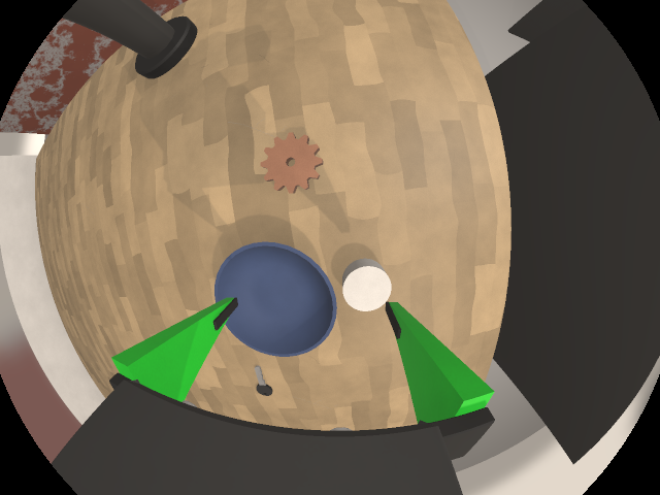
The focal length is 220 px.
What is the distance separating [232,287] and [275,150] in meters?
0.121

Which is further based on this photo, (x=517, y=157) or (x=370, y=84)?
(x=517, y=157)

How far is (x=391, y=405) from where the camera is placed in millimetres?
222

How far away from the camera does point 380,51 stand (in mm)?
142

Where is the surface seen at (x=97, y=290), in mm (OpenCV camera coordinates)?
(-383, 71, 211)

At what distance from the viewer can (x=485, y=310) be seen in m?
0.190

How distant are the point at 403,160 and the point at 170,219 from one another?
0.227 m

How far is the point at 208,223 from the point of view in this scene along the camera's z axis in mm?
181

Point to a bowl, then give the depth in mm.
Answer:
[276, 299], 189 mm

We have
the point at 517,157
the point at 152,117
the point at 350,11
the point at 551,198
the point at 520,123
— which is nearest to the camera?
the point at 350,11

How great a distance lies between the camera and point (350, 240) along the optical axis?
0.590 ft

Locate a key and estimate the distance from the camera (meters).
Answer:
(262, 385), 0.216 meters

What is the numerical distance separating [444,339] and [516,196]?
0.552 metres

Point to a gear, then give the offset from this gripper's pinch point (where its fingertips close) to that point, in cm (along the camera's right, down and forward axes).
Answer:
(285, 157), offset (-2.2, -10.4, 3.3)

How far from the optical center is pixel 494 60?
825 millimetres

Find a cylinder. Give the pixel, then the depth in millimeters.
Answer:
(365, 285), 164 millimeters

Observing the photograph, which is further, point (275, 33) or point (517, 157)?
point (517, 157)

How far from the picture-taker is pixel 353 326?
197mm

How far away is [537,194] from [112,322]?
3.097ft

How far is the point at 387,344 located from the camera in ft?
0.658

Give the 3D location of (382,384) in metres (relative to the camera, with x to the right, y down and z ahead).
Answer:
(0.059, 0.156, 0.213)
